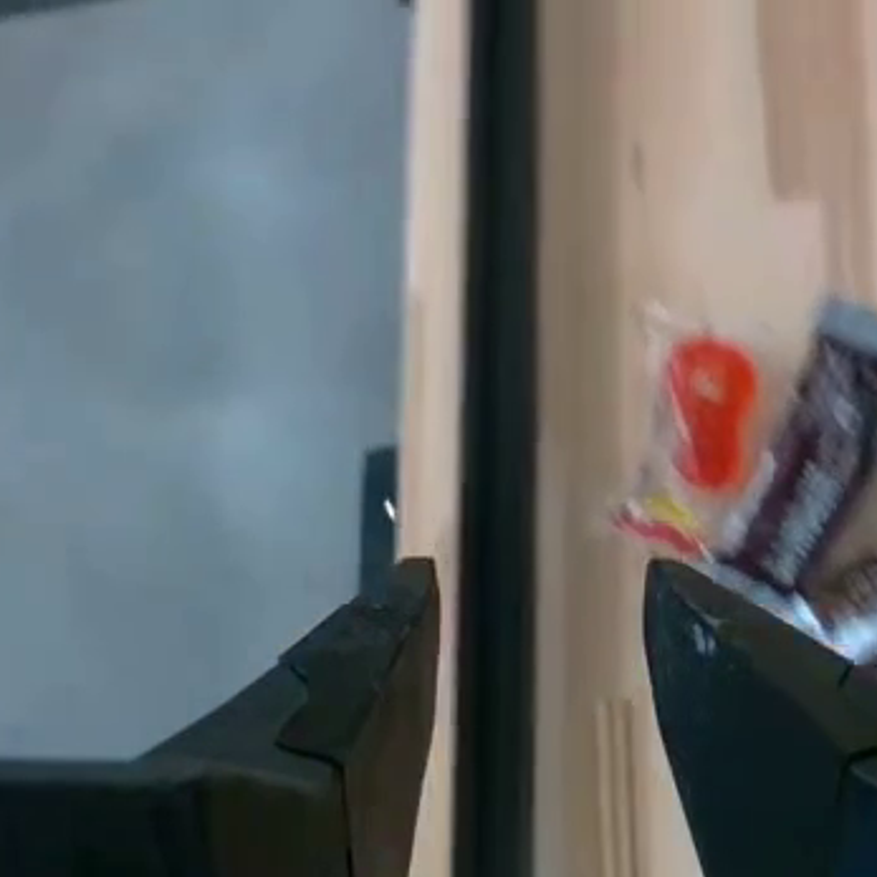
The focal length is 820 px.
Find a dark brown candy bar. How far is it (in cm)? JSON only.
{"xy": [815, 466], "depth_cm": 21.6}
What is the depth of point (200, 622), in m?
1.250
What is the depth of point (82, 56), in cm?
147.6
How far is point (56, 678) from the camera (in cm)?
131.4
